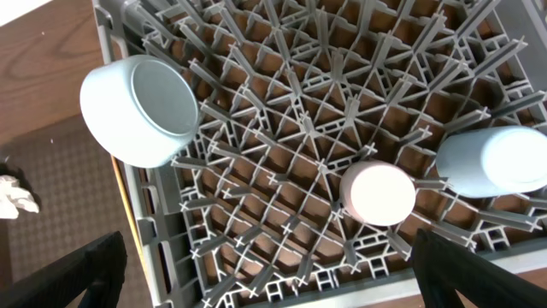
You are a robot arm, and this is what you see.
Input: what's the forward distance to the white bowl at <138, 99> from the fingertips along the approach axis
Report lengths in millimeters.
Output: About 170 mm
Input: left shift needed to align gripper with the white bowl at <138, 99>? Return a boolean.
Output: True
